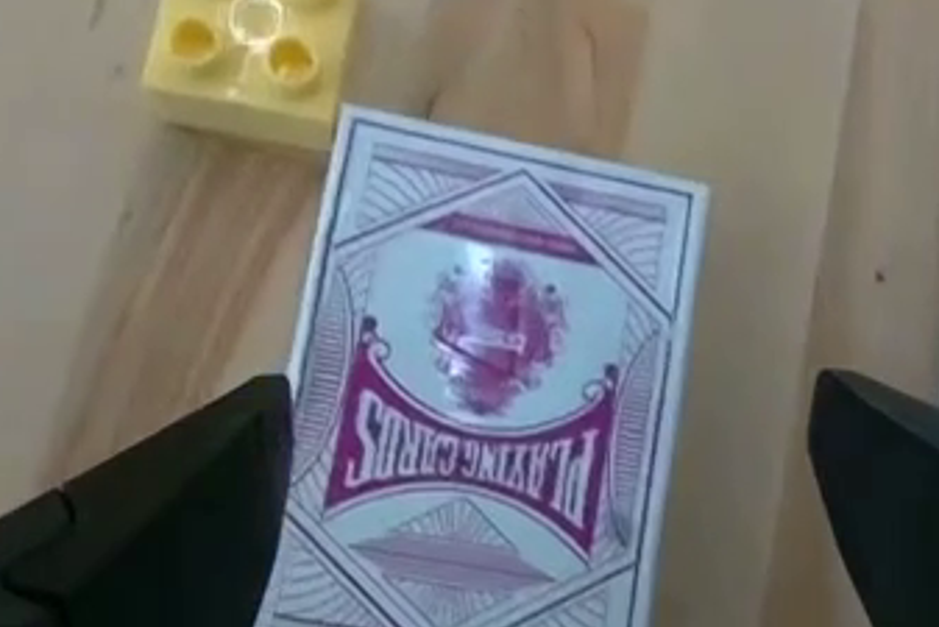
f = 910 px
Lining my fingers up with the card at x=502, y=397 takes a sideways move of 0.006 metres to the left.
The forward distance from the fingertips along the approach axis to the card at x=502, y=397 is 0.032 metres.
